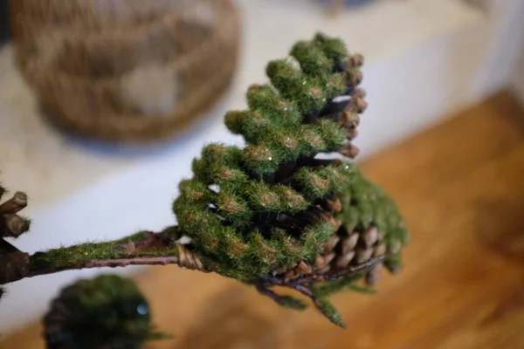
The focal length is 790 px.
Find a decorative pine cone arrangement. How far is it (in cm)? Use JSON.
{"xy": [294, 185], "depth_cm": 27.5}
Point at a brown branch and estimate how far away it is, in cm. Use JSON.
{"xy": [106, 265], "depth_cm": 26.5}
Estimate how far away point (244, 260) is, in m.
0.268
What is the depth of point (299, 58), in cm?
29.4
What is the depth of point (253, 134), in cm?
27.9
